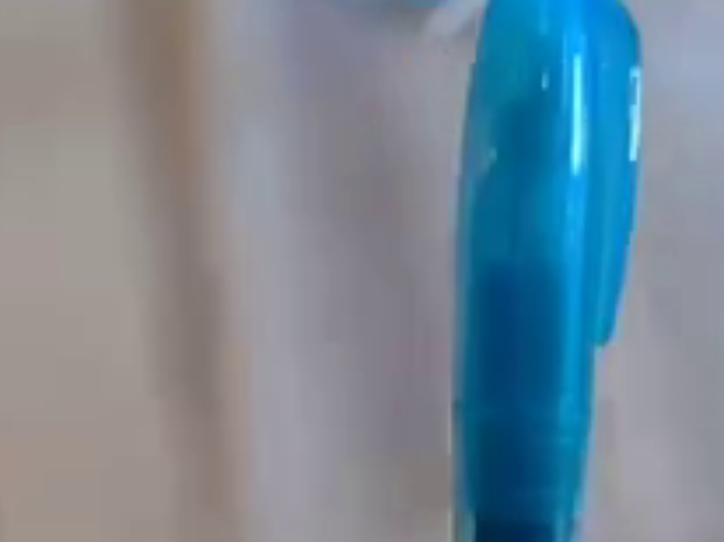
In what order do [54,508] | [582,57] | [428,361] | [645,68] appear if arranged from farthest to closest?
[645,68]
[428,361]
[54,508]
[582,57]

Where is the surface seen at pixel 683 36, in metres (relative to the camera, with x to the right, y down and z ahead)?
(0.118, -0.085, 0.423)

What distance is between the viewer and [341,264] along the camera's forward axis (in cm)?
35.2

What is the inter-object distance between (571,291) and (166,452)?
0.250 meters

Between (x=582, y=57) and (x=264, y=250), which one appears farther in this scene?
(x=264, y=250)

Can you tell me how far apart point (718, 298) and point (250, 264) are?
15.3 centimetres

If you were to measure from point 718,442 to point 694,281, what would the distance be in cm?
5.7

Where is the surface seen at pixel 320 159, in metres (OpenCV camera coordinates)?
(-0.013, -0.035, 0.370)

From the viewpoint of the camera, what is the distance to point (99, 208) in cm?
34.9

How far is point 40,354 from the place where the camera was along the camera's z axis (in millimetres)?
323

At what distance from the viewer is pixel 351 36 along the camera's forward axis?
0.396m

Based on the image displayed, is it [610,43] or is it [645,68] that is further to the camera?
[645,68]

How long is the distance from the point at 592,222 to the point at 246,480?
0.248 meters

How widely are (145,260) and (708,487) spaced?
0.599ft

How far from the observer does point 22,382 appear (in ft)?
1.044

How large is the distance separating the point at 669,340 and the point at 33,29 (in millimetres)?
225

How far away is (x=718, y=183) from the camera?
0.393m

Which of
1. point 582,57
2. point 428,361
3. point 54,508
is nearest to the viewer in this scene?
point 582,57

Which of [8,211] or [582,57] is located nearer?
[582,57]

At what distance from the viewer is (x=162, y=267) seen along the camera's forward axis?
34.3 cm

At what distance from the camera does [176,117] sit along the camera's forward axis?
36.9 centimetres

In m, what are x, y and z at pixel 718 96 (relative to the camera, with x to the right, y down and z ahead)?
(0.128, -0.062, 0.412)

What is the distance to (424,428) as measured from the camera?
33.1cm
